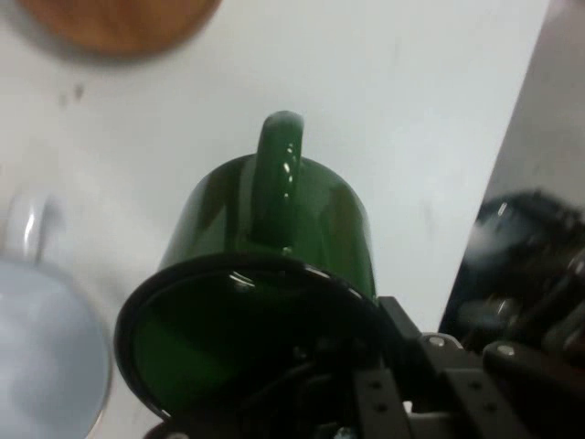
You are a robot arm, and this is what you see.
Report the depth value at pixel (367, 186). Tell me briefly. From the lens, pixel (367, 186) is about 14.8 in away.
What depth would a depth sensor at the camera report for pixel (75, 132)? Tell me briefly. Measured from the camera, pixel (75, 132) is 13.8 in away.
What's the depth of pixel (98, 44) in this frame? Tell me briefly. The distance from the camera to pixel (98, 44) is 14.0 in.
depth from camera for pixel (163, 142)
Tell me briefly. The distance from the camera to pixel (163, 142) is 14.1 in.
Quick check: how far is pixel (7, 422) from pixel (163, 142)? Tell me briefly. The 3D distance between pixel (7, 422) and pixel (163, 142) comes to 7.6 in.
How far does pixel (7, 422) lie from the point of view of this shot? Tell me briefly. Judging by eye, pixel (7, 422) is 12.9 in from the camera.
